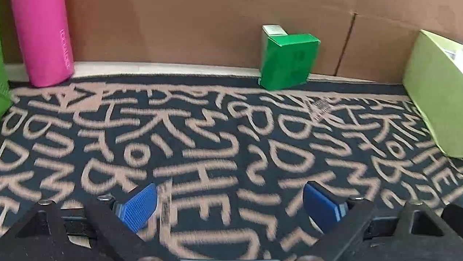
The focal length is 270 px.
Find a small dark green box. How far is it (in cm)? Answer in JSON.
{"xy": [288, 61], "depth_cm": 28.4}
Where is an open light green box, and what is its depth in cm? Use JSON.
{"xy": [460, 97], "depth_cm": 22.4}
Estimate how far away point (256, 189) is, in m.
0.198
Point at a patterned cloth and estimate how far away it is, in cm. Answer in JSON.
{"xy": [204, 141], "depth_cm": 23.0}
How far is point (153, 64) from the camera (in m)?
0.321
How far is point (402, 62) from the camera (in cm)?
33.4
